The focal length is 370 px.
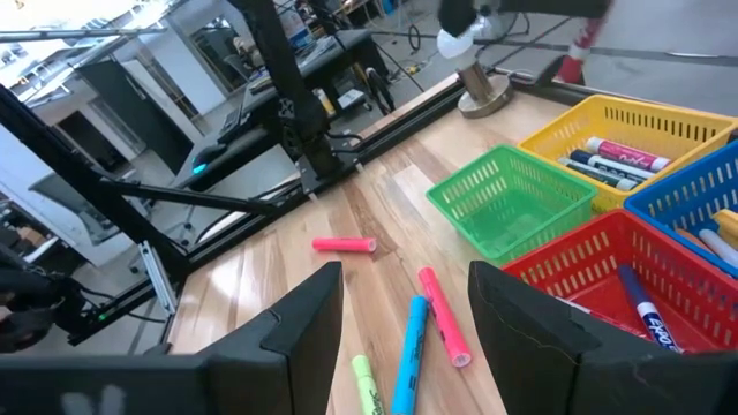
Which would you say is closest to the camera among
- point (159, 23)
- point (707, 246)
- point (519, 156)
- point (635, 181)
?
point (707, 246)

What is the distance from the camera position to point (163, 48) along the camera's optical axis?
4.035m

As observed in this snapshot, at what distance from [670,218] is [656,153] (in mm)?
120

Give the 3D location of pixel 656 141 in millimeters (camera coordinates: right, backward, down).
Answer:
(293, -379, -70)

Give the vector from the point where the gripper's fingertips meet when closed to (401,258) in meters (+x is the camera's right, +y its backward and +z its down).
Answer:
(0.029, -0.358, 0.043)

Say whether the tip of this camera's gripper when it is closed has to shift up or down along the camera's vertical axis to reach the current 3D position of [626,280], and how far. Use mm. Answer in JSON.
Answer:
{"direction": "down", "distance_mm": 38}

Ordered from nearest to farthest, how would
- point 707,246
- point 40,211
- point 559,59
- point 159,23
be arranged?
point 707,246
point 559,59
point 40,211
point 159,23

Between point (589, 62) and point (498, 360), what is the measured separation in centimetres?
288.6

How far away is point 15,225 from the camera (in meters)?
3.494

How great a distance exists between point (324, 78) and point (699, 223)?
1.033m

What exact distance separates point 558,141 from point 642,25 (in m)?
2.773

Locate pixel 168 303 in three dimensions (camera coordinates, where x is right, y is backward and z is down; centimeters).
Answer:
(-36.1, -66.5, 16.9)

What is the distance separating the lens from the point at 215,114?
4.421m

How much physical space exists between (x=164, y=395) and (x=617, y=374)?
5.6cm

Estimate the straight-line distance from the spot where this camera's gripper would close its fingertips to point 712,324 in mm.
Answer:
257

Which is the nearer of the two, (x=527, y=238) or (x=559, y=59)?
(x=527, y=238)

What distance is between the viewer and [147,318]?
73.3 cm

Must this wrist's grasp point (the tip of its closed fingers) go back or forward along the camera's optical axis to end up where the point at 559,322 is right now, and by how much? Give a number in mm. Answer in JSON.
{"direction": "back", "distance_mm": 41}

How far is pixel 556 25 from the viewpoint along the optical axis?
3.093 meters

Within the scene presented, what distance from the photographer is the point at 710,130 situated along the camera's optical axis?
0.321 m

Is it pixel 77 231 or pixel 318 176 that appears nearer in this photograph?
pixel 318 176

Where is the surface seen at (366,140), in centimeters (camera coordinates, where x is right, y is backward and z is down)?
(-0.9, -77.2, -14.2)

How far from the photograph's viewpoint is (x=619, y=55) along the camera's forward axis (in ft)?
7.502

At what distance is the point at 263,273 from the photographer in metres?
0.612

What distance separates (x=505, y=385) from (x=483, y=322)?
0.015 meters

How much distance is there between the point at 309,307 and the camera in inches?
2.99

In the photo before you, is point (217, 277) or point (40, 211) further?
point (40, 211)
